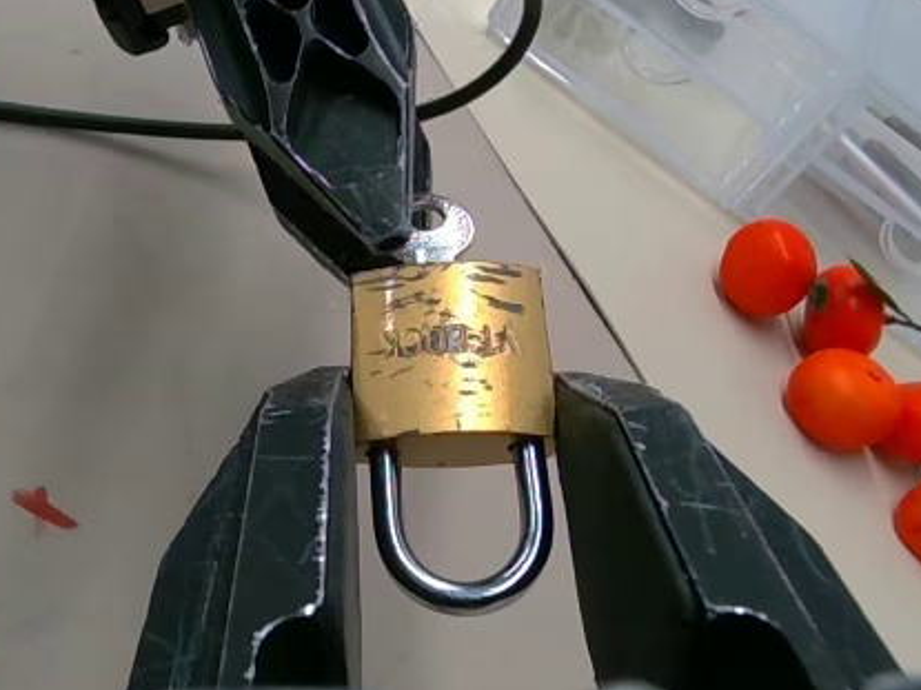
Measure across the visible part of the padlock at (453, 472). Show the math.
Actual span ≈ 4.2 cm
Edges: (453, 262), (453, 611)
Apparent span = 611 - 262 = 349 px
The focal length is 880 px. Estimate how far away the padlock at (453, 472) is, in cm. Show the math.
Distance = focal length × actual span / apparent span = 880 × 4.2 / 349 = 10.6 cm
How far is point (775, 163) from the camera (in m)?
0.417
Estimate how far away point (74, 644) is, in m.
0.191
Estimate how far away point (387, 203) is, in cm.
11.2
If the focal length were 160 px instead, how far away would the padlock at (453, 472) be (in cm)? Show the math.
Distance = focal length × actual span / apparent span = 160 × 4.2 / 349 = 1.9 cm
